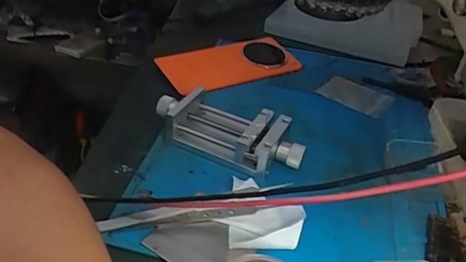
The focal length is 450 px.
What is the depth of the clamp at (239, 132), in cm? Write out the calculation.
Opposite edges: (156, 103), (303, 157)
True size ~ 13.9 cm
Size in pixels = sqrt((303 - 156)**2 + (157 - 103)**2) = 157 px
Depth = focal length * true size / size in pixels = 450 * 13.9 / 157 = 39.8 cm
